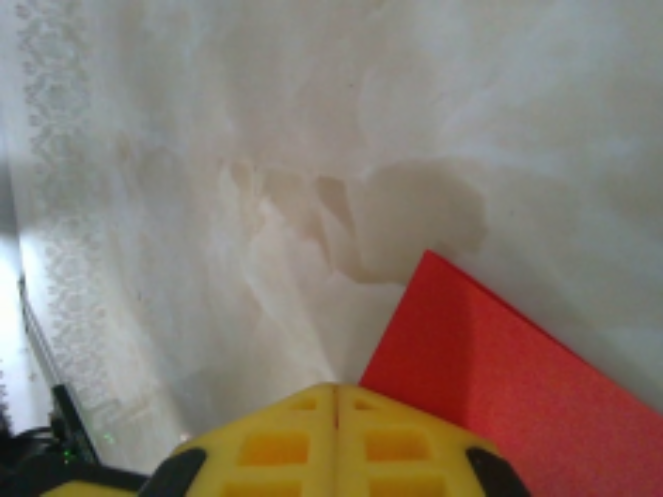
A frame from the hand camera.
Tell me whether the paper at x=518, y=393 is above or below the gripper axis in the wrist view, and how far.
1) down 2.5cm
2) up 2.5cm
2) up 2.5cm

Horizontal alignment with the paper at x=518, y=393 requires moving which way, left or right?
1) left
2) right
2) right

